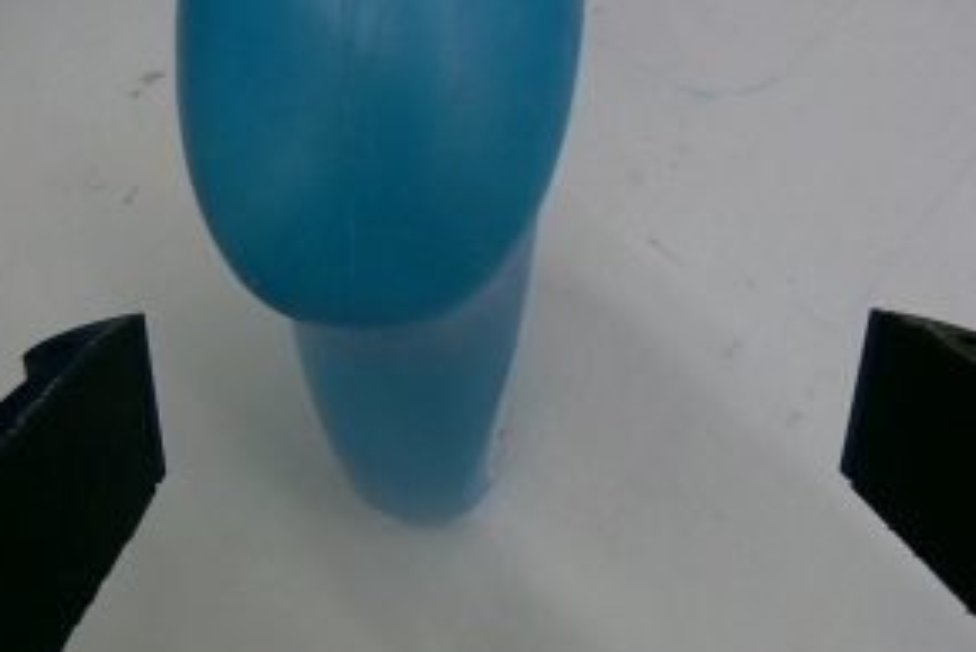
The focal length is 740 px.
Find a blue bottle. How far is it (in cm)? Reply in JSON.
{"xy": [383, 173], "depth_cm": 8.2}
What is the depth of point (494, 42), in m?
0.08
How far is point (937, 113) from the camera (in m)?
0.27
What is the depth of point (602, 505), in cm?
21.4
